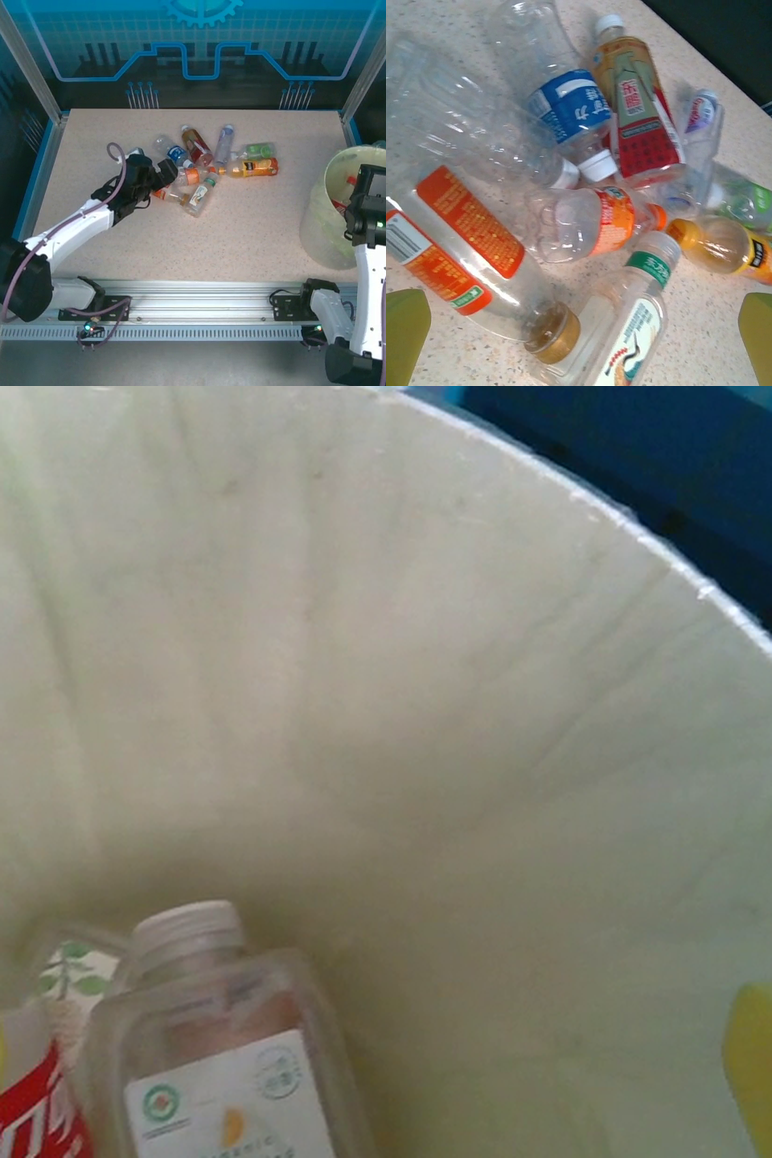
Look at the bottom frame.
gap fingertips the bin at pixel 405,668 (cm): 8
